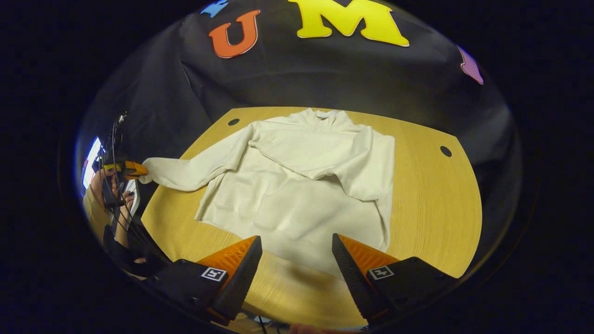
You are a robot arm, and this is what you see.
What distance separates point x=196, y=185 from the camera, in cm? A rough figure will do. 37 centimeters
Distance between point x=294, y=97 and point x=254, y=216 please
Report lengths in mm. 538 millimeters
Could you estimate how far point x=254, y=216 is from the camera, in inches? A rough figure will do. 11 inches
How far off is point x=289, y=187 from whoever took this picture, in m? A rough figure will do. 0.31 meters
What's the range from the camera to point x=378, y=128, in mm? 431 millimeters
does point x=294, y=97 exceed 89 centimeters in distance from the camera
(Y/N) N
